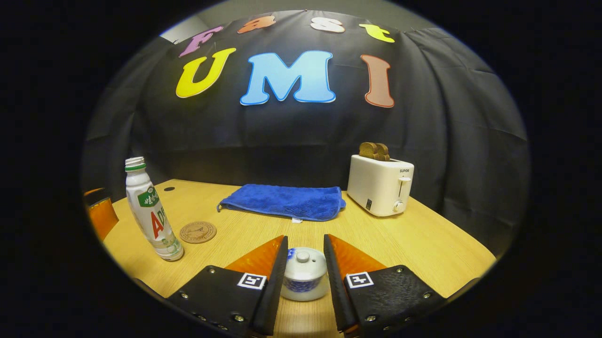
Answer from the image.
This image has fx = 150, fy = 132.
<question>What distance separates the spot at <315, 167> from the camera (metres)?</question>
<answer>0.546 metres</answer>
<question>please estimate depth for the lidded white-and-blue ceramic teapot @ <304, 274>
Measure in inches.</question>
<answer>3.9 inches</answer>
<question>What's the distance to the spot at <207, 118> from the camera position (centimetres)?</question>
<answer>47.3 centimetres</answer>
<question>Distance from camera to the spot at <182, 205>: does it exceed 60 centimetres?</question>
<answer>no</answer>
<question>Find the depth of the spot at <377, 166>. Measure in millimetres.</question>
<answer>331 millimetres</answer>
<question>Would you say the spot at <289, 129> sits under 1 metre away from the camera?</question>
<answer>yes</answer>
